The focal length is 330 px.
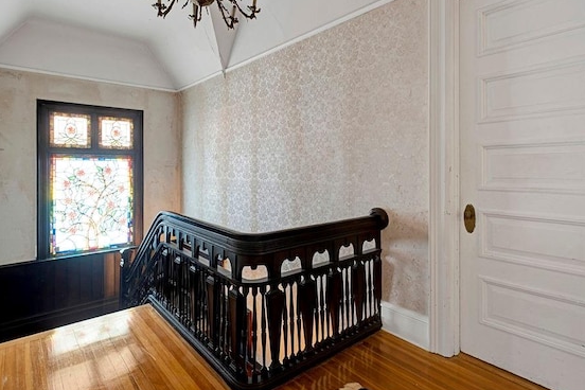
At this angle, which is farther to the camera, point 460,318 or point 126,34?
point 126,34

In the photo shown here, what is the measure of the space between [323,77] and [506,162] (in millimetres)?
1492

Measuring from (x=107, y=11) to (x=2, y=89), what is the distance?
1.56m

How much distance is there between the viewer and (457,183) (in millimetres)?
2036

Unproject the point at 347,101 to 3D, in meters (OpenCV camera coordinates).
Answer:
(0.42, -0.72, 2.53)

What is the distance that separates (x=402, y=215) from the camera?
7.27ft

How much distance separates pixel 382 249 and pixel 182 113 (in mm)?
3920

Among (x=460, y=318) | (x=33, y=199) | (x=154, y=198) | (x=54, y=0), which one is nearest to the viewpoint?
(x=460, y=318)

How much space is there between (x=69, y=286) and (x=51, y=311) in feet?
1.17

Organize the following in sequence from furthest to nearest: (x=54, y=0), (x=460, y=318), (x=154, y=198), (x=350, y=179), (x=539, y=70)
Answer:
(x=154, y=198), (x=54, y=0), (x=350, y=179), (x=460, y=318), (x=539, y=70)

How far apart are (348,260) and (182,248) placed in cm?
114

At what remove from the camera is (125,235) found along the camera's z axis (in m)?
4.77

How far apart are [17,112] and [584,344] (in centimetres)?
547

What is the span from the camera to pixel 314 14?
2.70m

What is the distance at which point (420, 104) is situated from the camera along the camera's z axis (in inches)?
82.0

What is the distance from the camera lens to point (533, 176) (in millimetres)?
1751

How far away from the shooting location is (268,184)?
11.1 feet

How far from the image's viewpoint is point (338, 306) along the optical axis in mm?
2059

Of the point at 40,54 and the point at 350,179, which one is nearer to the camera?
the point at 350,179

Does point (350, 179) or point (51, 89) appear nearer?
point (350, 179)

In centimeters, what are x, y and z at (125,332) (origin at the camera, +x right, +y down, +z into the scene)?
(-118, 96, 231)

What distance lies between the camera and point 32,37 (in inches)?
151

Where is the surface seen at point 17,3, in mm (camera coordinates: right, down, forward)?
(-2706, -1884, 3120)
